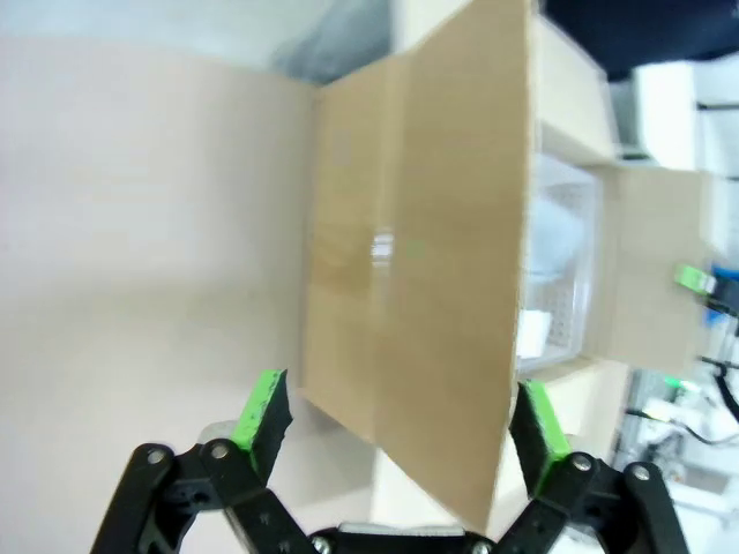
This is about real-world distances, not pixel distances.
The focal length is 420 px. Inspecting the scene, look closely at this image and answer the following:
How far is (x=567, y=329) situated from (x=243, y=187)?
1.241ft

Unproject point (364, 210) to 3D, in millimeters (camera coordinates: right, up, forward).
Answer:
(-3, 47, 267)

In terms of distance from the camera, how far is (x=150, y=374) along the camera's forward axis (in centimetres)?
27.5

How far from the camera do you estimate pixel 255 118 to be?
0.297 m

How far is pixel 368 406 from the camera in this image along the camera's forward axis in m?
0.262

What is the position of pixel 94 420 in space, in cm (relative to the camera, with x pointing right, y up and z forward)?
(-20.3, -10.1, 25.0)

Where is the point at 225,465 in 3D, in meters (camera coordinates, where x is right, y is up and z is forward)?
(-0.037, -0.046, 0.096)

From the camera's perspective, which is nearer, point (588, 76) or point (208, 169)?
point (208, 169)

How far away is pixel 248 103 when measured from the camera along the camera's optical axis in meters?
0.292

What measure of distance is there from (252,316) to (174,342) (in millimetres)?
64

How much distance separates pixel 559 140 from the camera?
39.8cm

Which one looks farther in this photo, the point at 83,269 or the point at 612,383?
the point at 612,383

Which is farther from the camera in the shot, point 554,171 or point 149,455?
point 554,171

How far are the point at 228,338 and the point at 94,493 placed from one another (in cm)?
17.3

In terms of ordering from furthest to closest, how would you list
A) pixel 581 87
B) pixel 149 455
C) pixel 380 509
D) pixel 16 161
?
1. pixel 581 87
2. pixel 380 509
3. pixel 16 161
4. pixel 149 455

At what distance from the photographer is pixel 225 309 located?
0.305 meters

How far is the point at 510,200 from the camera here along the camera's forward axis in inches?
6.15

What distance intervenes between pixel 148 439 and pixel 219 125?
0.801ft

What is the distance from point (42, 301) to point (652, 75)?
1.217 metres

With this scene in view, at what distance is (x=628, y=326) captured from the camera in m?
0.435

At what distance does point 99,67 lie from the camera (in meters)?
0.223

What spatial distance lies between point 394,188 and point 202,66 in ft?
0.584

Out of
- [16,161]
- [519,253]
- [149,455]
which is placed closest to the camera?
[149,455]
